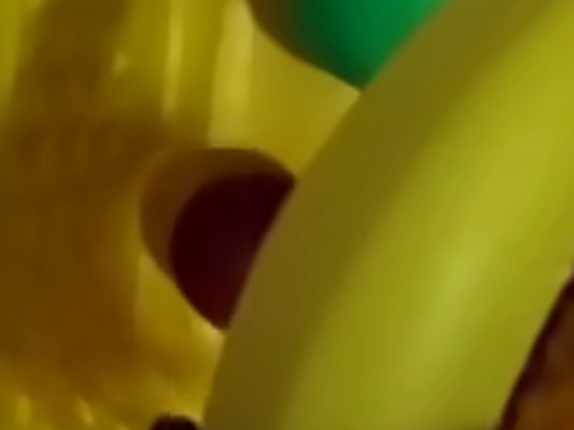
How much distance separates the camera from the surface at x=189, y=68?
I'd estimate 0.284 metres.

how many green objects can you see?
there's just one green object.

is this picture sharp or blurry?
pretty blurry

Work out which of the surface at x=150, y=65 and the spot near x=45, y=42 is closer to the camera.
That's the spot near x=45, y=42.

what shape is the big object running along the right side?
it's long and curved with a smooth edge.

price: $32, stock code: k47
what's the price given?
$32

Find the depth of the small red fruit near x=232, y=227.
Around 0.276 metres.

